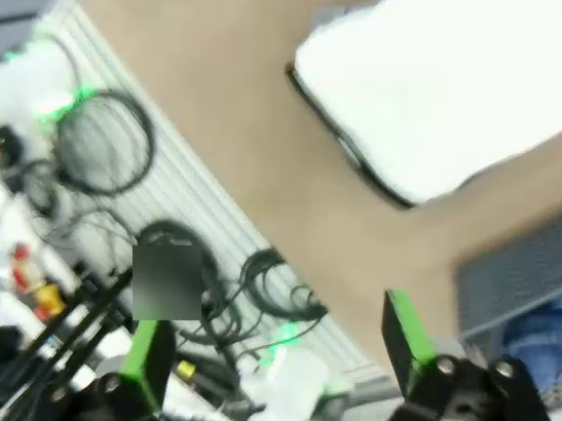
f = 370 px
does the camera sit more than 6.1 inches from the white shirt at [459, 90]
Yes.
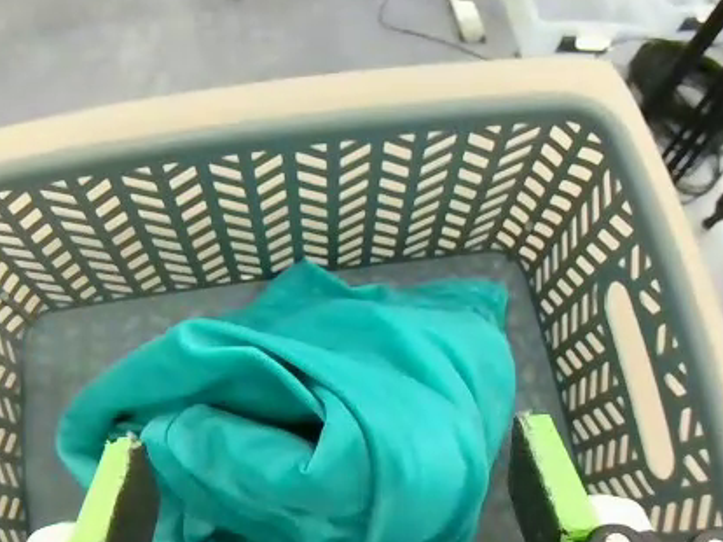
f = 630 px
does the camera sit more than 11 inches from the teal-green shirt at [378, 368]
No.
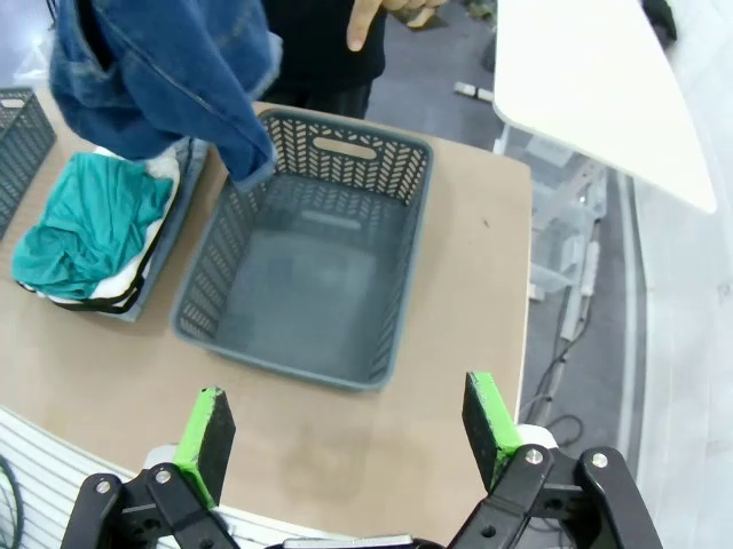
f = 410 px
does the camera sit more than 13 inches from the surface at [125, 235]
Yes.
